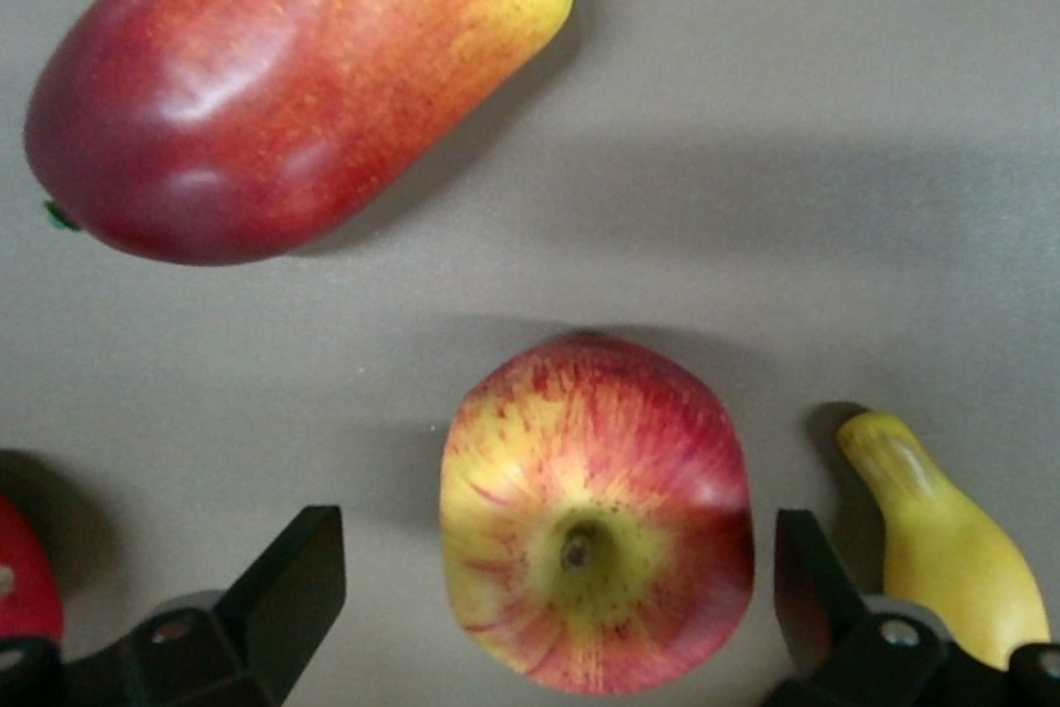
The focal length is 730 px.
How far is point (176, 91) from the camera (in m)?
0.134
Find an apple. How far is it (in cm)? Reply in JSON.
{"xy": [596, 490], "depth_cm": 13.8}
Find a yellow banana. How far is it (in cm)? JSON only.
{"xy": [953, 562], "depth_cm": 18.0}
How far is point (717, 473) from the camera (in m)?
0.140
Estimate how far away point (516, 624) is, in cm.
13.9
